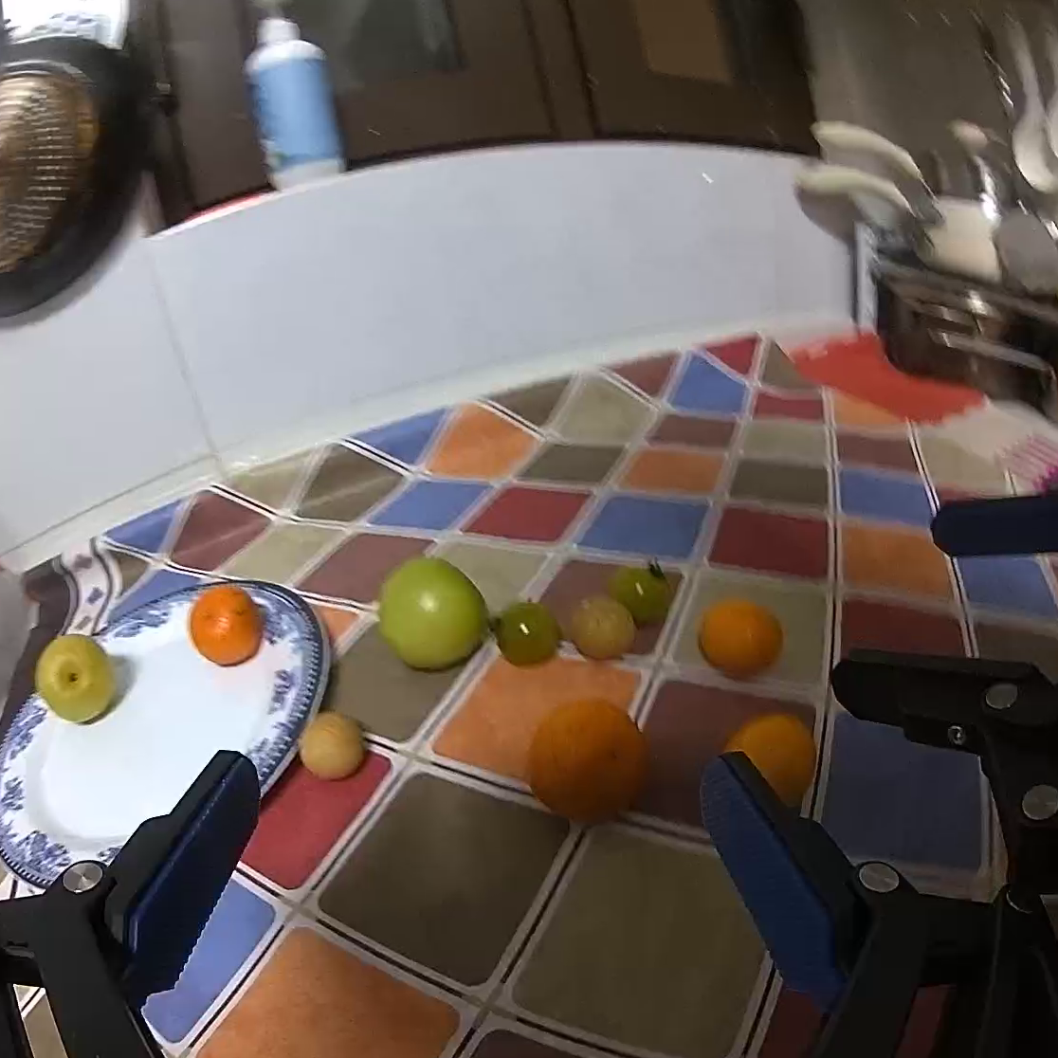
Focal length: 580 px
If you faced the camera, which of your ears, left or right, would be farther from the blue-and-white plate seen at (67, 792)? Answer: Left.
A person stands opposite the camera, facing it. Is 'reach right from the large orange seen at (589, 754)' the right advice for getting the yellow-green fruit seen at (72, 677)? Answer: Yes.
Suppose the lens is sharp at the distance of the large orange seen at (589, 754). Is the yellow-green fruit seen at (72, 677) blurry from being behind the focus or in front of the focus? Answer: Behind the focus.
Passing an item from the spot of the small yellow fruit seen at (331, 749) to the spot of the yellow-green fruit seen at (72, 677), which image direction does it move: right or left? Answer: Left.
